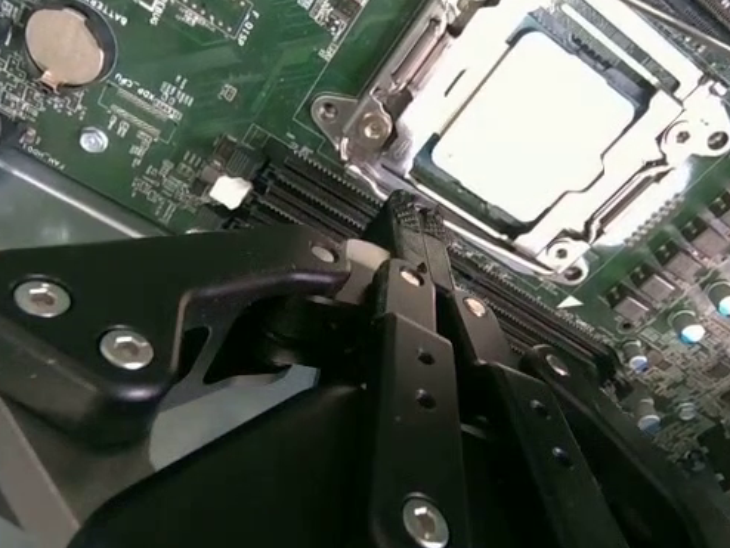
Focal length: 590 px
Point (293, 58) is how far from the camera? I need it in metres.
Answer:
0.154 metres
What distance separates point (727, 228) from the camera? I need it in metres.
Answer:
0.172 metres
If I'm looking through this camera, how far away is point (395, 282)? I need it in metres.
Answer:
0.115 metres
Could you estimate how far point (676, 148) is from the camera? I need it in metres.
Answer:
0.159 metres
Depth of point (269, 272) from the viewer? I need it in metres.
Answer:
0.098 metres
